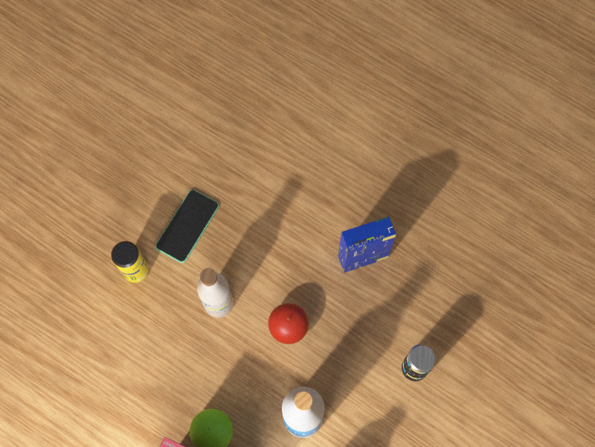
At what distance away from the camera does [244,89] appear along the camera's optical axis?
6.917 ft

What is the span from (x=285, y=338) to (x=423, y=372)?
27.5cm

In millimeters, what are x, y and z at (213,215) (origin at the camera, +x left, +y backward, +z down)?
(174, -2022, -16)

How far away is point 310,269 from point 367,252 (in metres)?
0.156

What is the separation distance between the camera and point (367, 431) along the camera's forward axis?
189.7cm

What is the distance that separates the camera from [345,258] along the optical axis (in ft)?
6.216

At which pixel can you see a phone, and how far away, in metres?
(187, 226), 2.011 metres

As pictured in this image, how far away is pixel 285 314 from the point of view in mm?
1890

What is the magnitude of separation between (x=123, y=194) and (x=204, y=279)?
0.385m

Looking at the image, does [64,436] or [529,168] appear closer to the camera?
[64,436]

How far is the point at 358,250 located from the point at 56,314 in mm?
628

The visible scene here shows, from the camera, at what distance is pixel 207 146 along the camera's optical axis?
6.792 feet

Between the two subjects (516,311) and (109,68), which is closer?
(516,311)

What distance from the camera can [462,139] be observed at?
6.798 ft

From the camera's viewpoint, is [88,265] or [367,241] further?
[88,265]

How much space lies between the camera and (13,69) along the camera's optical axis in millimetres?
2124

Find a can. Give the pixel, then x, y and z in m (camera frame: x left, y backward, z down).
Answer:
[129,261], at (0.321, -1.859, 0.073)

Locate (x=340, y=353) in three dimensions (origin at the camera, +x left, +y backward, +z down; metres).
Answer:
(-0.085, -1.941, 0.259)

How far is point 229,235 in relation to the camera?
201.3 centimetres
